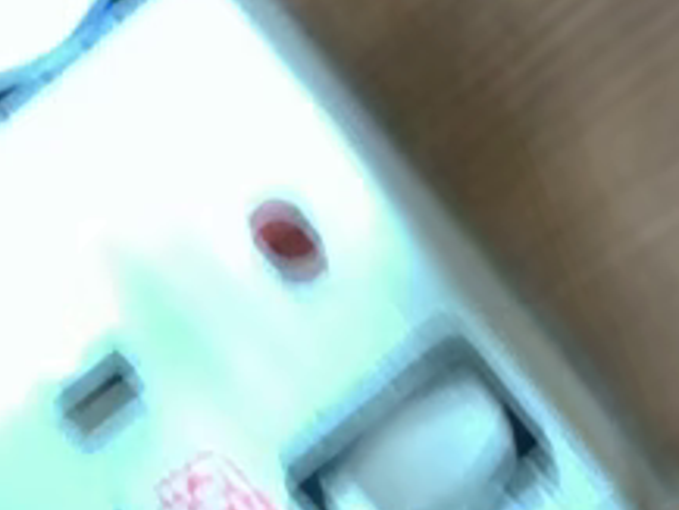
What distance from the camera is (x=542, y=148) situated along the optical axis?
0.111 metres

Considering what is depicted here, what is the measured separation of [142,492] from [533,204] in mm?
52

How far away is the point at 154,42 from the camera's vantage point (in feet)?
0.304

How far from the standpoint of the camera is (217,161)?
0.311 ft

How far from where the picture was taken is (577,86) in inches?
4.30

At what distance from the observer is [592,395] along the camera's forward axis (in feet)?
0.385

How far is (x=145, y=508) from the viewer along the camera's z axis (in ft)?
0.332

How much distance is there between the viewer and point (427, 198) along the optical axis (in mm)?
103

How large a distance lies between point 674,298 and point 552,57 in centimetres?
3.0

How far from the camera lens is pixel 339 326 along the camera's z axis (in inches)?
3.80

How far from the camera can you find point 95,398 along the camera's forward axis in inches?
3.89

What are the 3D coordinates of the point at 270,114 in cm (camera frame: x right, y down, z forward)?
(-0.6, -1.3, 9.4)

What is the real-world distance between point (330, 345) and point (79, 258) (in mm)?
25

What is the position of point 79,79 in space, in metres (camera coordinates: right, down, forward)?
(-0.024, -0.016, 0.093)

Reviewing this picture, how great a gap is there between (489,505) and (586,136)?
0.134 ft

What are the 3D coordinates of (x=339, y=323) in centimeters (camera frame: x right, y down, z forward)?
(0.0, 0.7, 9.7)

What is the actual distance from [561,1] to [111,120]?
49 mm
